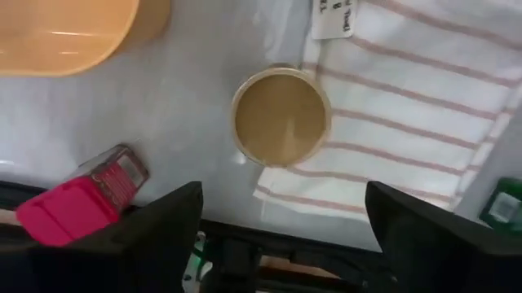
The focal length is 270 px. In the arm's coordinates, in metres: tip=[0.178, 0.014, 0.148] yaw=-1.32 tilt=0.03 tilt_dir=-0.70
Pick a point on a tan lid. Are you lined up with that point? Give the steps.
Tan lid: at (281, 105)
Where the gripper would land: (277, 151)
Offset right in the image ≈ 0.002 m
Offset up in the image ≈ 0.028 m
Image right, in the arm's axes = (cos(yaw), sin(yaw)) = (cos(-1.32), sin(-1.32)) = (0.248, -0.969)
Image up, in the arm's axes = (-sin(yaw), cos(yaw)) = (0.969, 0.248)
Move = offset right · image right + offset up · image up = 0.002 · (0.248, -0.969) + 0.028 · (0.969, 0.248) = (0.028, 0.005) m
New position = tip + move = (0.178, 0.014) + (0.028, 0.005) = (0.206, 0.019) m
Length of the move = √(0.028² + 0.005²) = 0.028 m
Lined up (within 0.02 m)? 0.028 ≥ 0.02, so no
